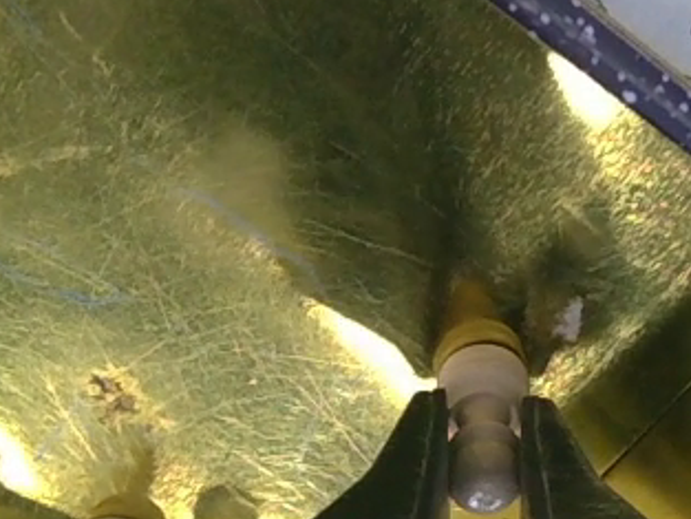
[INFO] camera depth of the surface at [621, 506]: 9.3cm
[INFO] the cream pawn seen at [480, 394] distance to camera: 14.3cm
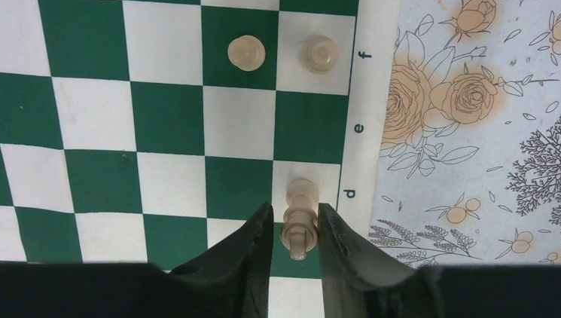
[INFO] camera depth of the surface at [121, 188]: 18.5cm
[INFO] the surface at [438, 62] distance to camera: 16.0cm
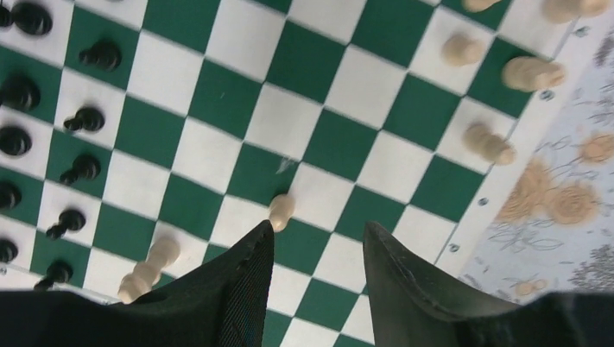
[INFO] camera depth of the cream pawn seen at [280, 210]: 22.9cm
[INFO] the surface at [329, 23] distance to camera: 20.5cm
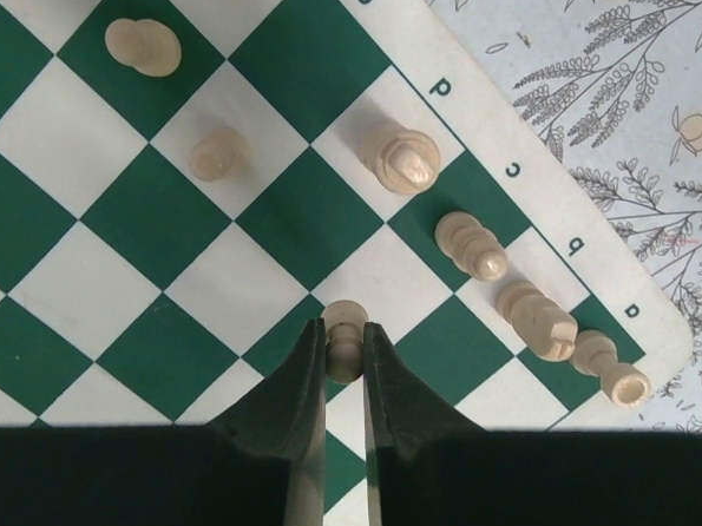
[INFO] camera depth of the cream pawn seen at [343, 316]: 14.8cm
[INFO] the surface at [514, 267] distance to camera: 18.4cm
